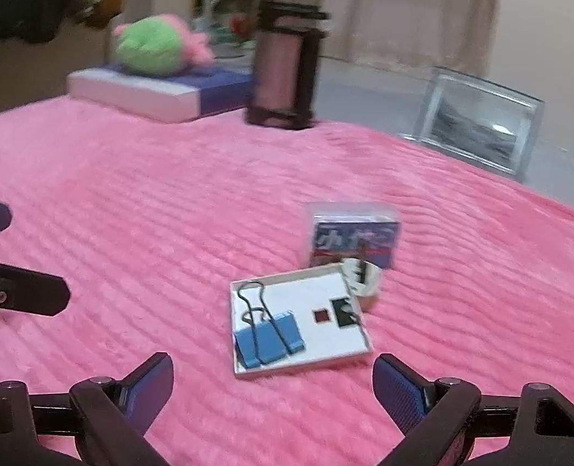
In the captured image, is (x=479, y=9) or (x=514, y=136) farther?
(x=479, y=9)

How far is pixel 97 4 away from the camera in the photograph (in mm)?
1124

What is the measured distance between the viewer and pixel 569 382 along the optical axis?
0.24m

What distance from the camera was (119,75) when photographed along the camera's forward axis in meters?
0.75

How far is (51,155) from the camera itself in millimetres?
511

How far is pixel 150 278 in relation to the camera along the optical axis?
30.8 centimetres

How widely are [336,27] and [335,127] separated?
1.58 metres

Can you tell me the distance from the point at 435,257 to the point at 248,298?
184 millimetres

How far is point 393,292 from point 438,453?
267 mm

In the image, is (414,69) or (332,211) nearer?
(332,211)

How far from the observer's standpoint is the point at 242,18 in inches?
82.40

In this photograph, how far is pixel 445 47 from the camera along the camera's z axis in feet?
5.71

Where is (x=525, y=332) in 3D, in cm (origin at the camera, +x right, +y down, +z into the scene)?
(19.7, 7.8, 28.9)

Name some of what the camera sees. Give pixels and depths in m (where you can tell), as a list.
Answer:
- small white roll (361,275): 0.312 m
- shallow white tray (323,283): 0.304 m
- clear plastic box (353,234)
- blue binder clip (268,335): 0.251 m

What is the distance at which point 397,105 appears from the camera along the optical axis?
988 millimetres

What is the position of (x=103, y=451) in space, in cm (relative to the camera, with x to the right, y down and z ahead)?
(-3.3, 3.8, 6.0)

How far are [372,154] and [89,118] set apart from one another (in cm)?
49.5

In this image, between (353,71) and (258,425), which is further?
(353,71)
